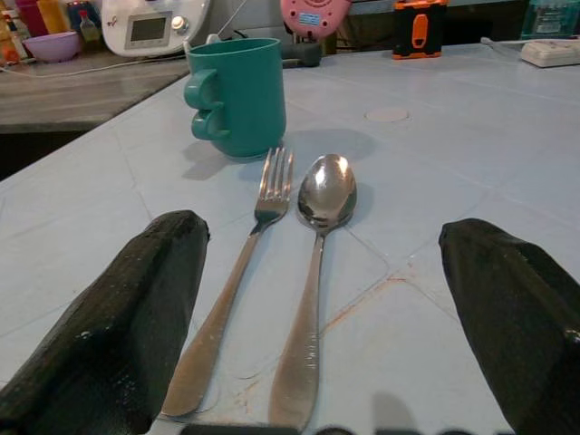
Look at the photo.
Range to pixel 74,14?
That's 1.073 meters.
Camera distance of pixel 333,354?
It's about 0.163 meters away.
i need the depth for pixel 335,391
The depth is 0.149 meters.
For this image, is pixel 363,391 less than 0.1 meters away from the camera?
no
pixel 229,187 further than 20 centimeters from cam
yes
